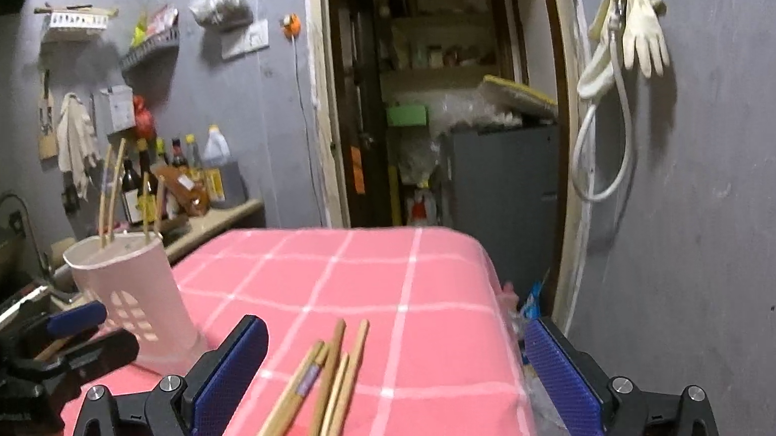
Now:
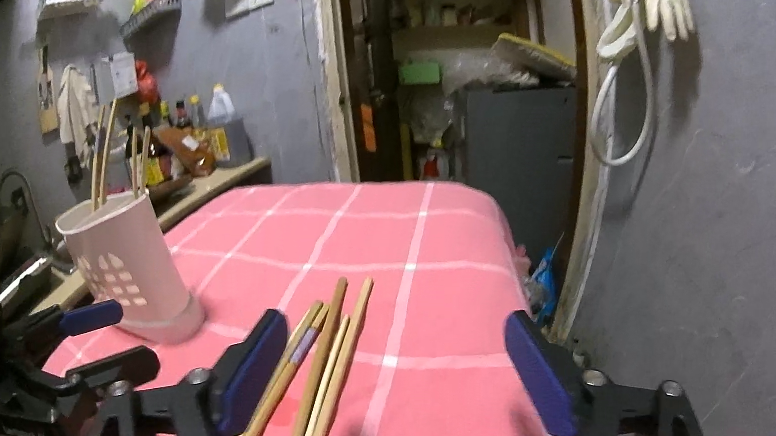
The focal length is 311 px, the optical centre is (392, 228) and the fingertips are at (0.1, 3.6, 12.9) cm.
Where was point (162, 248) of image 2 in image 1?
[173, 288]
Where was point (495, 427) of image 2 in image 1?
out of view
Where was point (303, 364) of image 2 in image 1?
[309, 396]
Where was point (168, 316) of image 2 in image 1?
[178, 352]
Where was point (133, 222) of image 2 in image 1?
[147, 264]
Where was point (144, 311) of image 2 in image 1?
[155, 346]
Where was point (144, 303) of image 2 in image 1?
[156, 339]
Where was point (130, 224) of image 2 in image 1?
[143, 265]
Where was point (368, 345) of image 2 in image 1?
[367, 379]
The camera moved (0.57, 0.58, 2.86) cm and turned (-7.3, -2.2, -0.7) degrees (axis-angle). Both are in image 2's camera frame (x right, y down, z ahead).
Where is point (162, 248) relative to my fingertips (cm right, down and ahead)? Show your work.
Same point in image 1: (173, 288)
Lens distortion: too large to triangulate
Depth ≈ 20.7 cm
Right of the camera ≈ -19.2 cm
Down from the camera ≈ 1.6 cm
From the fingertips = (right, down, depth) - fingertips = (-19.2, 1.6, 20.7) - (0.1, 3.6, 12.9) = (-19.3, -2.0, 7.8) cm
Between the fingers? no
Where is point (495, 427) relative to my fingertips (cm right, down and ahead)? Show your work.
Same point in image 1: out of view, so can't triangulate
Depth ≈ 14.2 cm
Right of the camera ≈ 5.8 cm
Down from the camera ≈ 11.2 cm
From the fingertips = (right, down, depth) - fingertips = (5.8, 11.2, 14.2) - (0.1, 3.6, 12.9) = (5.7, 7.6, 1.3) cm
Between the fingers? no
